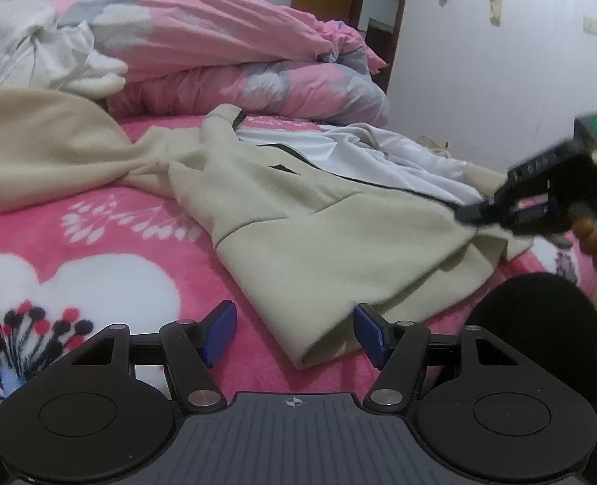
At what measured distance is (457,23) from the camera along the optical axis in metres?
1.358

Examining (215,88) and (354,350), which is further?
(215,88)

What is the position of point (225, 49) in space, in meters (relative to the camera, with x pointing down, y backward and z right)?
(-0.448, -0.601, -0.169)

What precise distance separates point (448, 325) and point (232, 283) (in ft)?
0.459

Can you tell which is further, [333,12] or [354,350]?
[333,12]

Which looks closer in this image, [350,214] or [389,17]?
[350,214]

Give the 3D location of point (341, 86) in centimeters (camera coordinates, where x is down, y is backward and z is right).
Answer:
(-46.4, -83.0, 12.8)

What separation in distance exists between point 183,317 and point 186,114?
65.2cm

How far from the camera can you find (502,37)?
1.120 metres

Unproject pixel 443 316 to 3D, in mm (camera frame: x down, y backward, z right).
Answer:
(50, -185, 97)

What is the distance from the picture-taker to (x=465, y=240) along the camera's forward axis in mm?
229

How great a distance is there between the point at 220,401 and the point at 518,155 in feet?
5.529

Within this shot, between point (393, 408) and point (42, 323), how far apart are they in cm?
16.2

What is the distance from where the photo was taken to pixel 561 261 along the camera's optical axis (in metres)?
0.322

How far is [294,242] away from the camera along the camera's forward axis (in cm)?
18.6

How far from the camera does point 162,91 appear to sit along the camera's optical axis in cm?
59.0

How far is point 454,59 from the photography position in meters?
1.461

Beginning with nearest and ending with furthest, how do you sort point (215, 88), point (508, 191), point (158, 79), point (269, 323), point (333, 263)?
point (269, 323) → point (333, 263) → point (508, 191) → point (158, 79) → point (215, 88)

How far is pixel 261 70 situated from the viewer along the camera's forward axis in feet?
2.346

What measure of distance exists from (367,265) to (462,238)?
0.105 metres

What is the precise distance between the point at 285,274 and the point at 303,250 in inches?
0.99

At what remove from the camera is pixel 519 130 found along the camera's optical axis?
3.885 ft

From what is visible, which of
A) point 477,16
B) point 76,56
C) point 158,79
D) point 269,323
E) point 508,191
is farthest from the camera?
point 477,16
